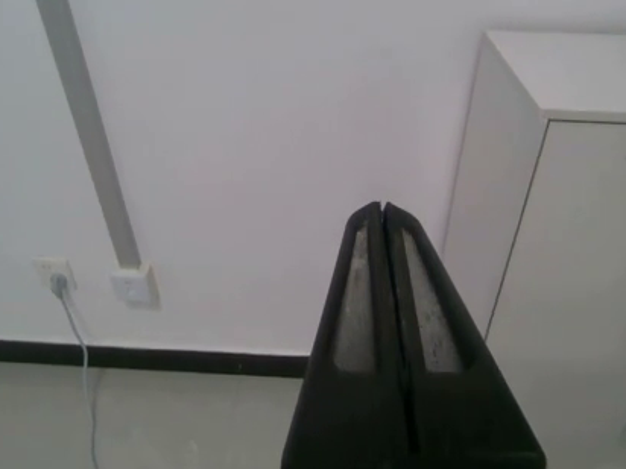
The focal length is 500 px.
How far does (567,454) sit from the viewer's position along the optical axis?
842mm

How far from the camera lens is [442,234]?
90.8cm

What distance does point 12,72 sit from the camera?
2.603 feet

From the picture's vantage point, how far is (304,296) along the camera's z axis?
104.1 cm

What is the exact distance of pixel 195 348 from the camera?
3.801 ft

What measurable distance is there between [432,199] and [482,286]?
0.850 ft

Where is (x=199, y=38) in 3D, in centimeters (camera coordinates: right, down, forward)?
(-16.5, -28.8, 74.3)

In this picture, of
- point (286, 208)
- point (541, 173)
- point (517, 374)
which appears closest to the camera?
point (541, 173)

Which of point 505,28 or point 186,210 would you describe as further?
point 186,210

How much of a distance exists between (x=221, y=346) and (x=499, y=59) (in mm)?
846

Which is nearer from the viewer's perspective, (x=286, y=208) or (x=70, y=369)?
(x=286, y=208)

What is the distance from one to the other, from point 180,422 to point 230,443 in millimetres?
127

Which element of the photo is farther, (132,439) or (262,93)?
(132,439)

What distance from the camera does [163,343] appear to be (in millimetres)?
1159

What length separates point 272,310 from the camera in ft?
3.517

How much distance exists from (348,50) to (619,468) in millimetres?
874

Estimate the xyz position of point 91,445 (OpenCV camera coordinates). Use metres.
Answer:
(-0.470, 0.451, 1.077)

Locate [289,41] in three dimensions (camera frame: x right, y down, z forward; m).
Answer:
(-0.034, -0.282, 0.733)

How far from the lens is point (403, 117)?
0.788 m

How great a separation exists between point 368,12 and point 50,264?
0.785 m

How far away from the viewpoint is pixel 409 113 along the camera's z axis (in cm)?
78.2

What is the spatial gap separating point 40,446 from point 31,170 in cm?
59.8

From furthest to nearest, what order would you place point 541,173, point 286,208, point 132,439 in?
point 132,439 > point 286,208 > point 541,173
